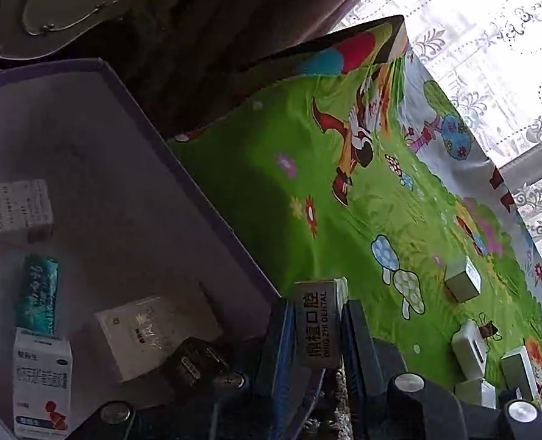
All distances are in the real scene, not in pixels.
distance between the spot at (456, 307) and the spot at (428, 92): 444 mm
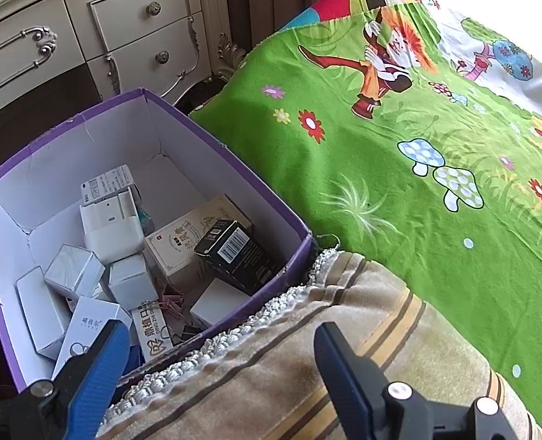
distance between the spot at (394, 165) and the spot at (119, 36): 509 mm
